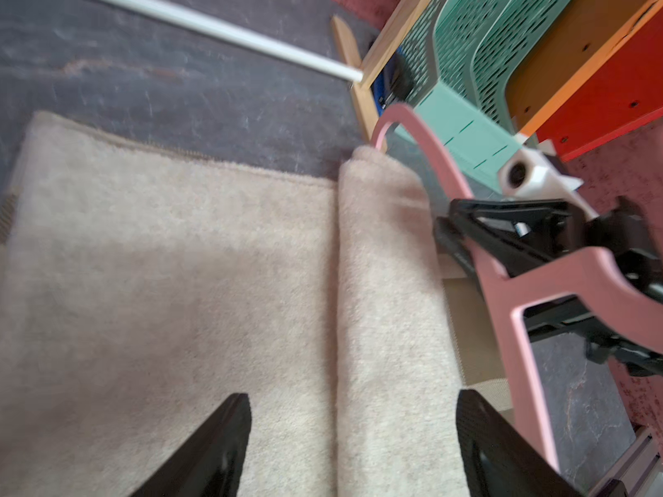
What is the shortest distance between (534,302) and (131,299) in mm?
226

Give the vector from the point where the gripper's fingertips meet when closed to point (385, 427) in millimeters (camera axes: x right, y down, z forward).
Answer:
(28, 59, 85)

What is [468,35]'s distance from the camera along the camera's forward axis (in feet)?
1.396

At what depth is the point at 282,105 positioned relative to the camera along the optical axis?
317 millimetres

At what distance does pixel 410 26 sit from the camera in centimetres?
30.8

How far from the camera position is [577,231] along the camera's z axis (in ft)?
0.513

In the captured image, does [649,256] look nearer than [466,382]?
Yes

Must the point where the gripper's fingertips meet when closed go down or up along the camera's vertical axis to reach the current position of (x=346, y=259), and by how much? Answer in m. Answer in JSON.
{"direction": "up", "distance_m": 0.042}

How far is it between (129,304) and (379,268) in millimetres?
164

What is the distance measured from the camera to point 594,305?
0.374 ft

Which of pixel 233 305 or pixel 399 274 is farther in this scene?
pixel 399 274

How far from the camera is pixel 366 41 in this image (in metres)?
0.450

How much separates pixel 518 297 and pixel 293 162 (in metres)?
0.236

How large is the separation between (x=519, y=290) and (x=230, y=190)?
20.6 centimetres

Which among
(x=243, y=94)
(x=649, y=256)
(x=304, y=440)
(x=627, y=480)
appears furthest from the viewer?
(x=627, y=480)

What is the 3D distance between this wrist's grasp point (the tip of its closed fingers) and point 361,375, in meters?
0.099

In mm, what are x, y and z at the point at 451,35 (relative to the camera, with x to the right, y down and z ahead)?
(210, -348, 467)

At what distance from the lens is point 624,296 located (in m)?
0.105

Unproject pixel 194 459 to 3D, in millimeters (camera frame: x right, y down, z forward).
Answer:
(-32, 47, 69)

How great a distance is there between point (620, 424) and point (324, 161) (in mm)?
656

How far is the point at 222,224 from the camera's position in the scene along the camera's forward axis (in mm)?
211

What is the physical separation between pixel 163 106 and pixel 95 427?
224 mm

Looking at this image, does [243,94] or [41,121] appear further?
[243,94]

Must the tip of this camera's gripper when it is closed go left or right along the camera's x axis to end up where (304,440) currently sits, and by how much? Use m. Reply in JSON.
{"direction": "left", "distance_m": 0.025}

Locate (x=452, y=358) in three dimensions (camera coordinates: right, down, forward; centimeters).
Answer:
(10.0, 8.5, 22.2)

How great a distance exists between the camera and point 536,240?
0.169 m

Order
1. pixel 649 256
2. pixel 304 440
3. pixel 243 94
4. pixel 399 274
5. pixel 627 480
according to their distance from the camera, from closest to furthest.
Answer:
1. pixel 649 256
2. pixel 304 440
3. pixel 399 274
4. pixel 243 94
5. pixel 627 480
